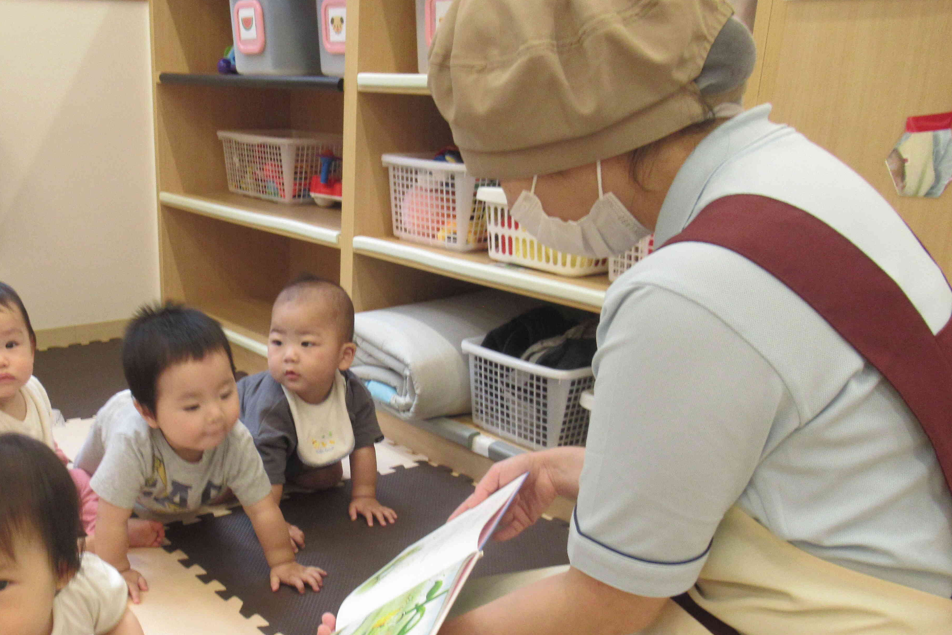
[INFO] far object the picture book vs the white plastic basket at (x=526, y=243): the white plastic basket
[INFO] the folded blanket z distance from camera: 6 feet
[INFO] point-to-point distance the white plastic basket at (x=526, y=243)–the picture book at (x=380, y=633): 3 feet
